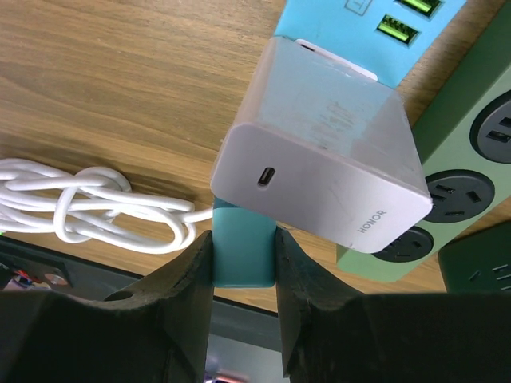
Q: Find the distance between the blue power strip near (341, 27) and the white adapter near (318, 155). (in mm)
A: 57 mm
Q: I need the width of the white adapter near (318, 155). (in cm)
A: 5.5 cm
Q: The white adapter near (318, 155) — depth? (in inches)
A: 3.1 in
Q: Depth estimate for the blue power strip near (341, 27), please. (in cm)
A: 10.7 cm
